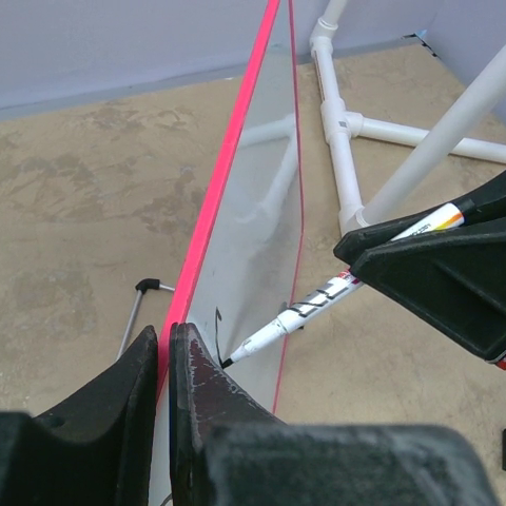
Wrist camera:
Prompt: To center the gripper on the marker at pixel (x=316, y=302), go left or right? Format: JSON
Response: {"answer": "right"}

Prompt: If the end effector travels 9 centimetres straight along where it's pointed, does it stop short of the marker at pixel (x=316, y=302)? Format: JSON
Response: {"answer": false}

